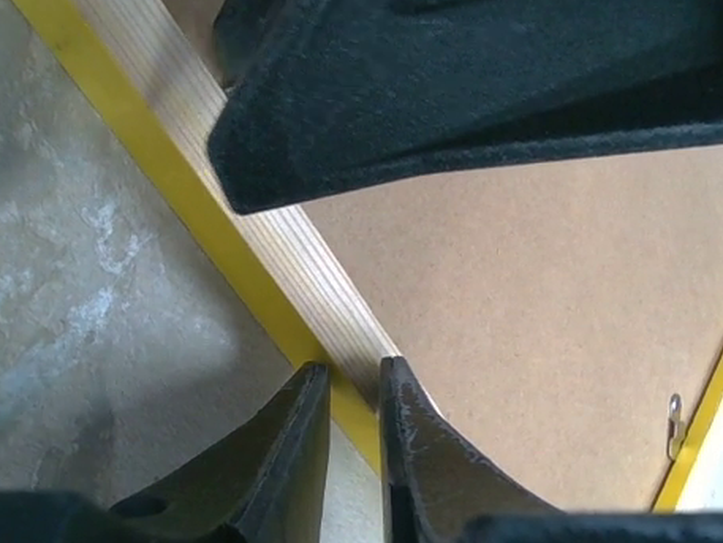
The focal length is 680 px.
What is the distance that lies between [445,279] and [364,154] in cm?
9.3

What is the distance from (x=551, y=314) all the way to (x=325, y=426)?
0.107 m

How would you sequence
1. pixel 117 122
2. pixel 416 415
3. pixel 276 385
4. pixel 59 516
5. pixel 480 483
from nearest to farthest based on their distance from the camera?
1. pixel 59 516
2. pixel 480 483
3. pixel 416 415
4. pixel 117 122
5. pixel 276 385

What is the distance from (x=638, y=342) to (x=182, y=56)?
18.9 centimetres

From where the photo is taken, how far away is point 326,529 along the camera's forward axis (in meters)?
0.164

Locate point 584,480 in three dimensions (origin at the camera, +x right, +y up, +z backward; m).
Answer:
(0.072, -0.068, -0.218)

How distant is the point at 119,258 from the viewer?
5.32 inches

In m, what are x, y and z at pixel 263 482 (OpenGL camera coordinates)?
(-0.012, -0.025, -0.081)

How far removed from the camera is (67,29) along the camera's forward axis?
120 mm

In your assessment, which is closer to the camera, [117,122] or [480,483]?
[480,483]

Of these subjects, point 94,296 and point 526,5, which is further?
point 94,296

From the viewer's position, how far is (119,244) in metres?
0.135

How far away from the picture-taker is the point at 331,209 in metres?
0.159

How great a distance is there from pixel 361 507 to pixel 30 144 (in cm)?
11.1

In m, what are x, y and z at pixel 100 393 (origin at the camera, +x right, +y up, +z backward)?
(-0.050, -0.023, -0.133)

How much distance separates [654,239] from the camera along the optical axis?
9.87 inches

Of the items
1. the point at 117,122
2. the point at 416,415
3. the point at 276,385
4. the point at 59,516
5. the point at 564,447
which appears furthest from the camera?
the point at 564,447

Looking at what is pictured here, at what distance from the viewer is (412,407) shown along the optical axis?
11.1 cm

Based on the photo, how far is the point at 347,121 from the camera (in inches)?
3.52

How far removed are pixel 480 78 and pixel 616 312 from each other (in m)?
0.167

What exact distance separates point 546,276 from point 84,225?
13.5 cm

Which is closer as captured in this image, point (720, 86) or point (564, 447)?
point (720, 86)

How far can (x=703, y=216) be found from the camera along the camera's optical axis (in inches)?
10.88
